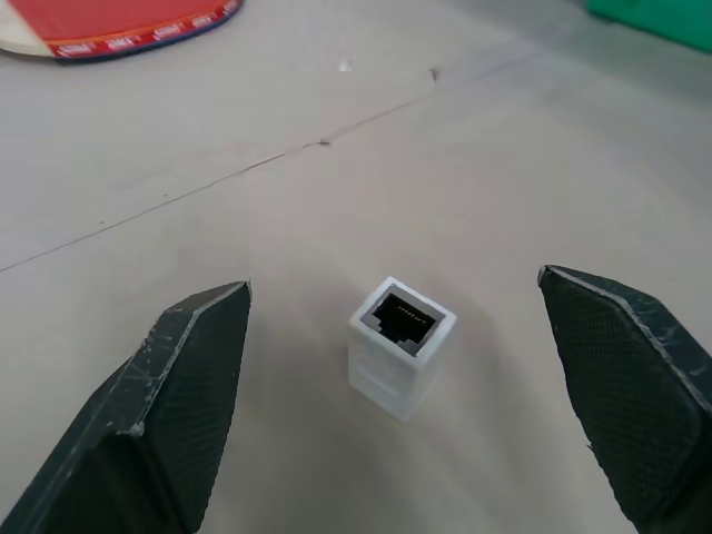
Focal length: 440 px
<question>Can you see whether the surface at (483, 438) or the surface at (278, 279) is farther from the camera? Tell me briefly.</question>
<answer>Looks like the surface at (278, 279).</answer>
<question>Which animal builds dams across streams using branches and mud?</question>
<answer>The beaver</answer>
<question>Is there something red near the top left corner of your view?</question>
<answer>Yes, there is.</answer>
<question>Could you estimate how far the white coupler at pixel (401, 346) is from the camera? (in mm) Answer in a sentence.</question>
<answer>The camera is 97 mm from the white coupler at pixel (401, 346).</answer>
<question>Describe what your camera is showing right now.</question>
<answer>Two dark gripper fingers are open on either side of a small white block with a socket in its top, standing on a pale surface with a thin crack or seam, with a red paddle-like object and something green at the far edges.</answer>
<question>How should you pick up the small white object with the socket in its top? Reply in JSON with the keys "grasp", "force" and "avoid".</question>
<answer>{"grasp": "close both fingers on opposite side walls", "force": "gentle but firm", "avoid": "poking the metal contacts inside the opening"}</answer>
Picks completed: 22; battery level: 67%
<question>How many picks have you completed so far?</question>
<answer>22 picks</answer>
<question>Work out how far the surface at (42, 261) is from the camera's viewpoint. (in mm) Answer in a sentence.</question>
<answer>That's 154 mm.</answer>
